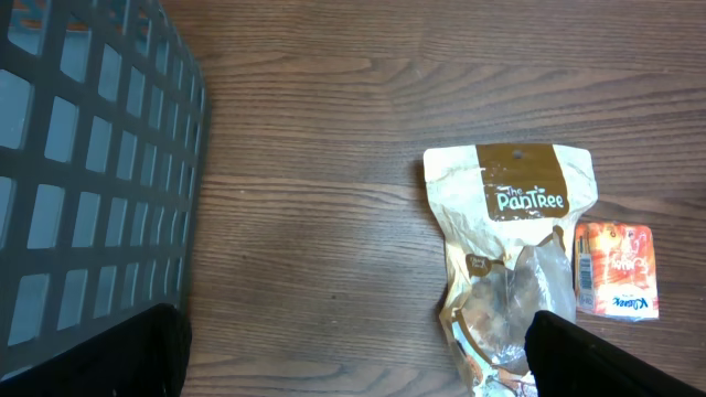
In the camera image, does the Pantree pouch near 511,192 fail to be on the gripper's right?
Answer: no
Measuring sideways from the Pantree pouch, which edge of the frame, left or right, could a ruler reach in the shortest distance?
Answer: right
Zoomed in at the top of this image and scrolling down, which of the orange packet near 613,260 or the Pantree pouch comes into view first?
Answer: the Pantree pouch
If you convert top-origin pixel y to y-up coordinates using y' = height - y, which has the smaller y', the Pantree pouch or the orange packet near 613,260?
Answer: the orange packet
